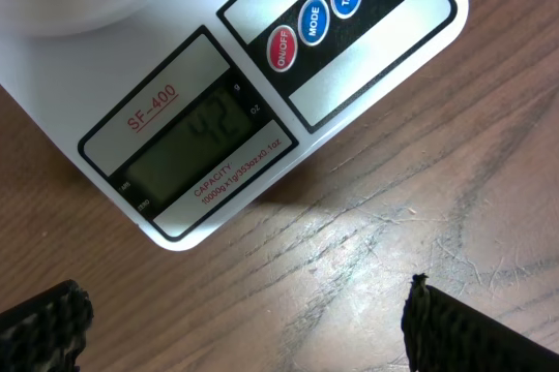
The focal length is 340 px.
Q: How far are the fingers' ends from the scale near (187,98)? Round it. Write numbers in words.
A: Eight centimetres
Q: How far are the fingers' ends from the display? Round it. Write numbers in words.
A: Six centimetres
